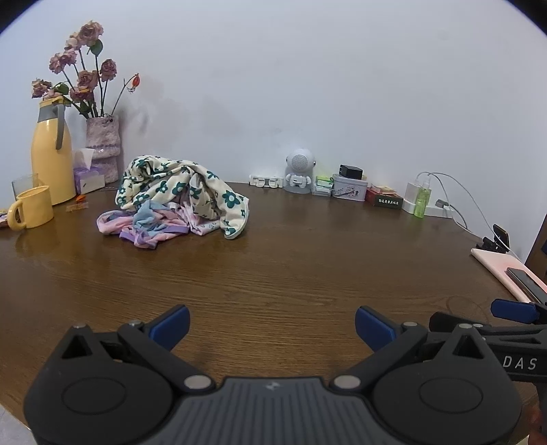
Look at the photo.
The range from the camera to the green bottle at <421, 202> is 0.677 m.
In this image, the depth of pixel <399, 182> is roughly 0.731 m.
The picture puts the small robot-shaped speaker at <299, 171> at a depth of 0.782 m.
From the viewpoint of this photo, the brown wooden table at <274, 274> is 0.337 m away.
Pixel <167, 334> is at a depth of 0.109 m.
